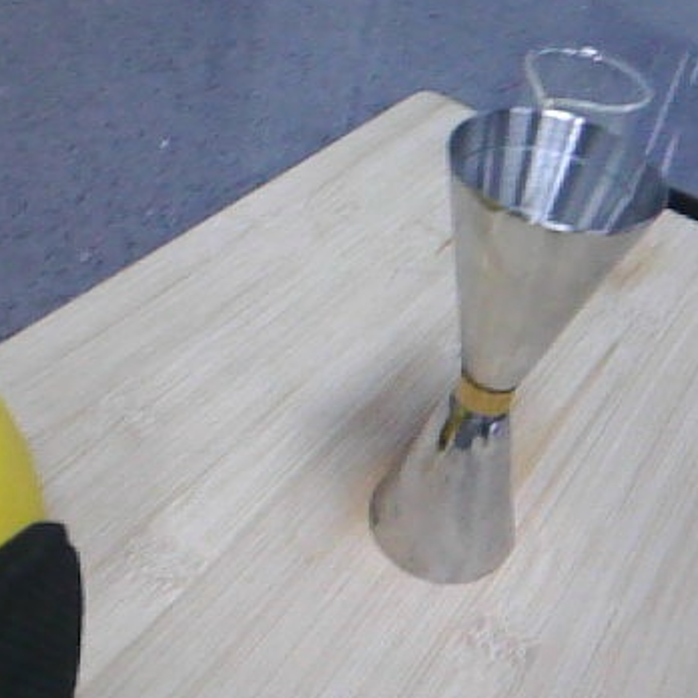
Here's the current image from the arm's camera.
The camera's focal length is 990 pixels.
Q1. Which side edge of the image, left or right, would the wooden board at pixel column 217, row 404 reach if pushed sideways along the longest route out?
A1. Right

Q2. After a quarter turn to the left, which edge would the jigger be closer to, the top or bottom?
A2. Top

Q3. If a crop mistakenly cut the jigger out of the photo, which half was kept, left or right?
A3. Left

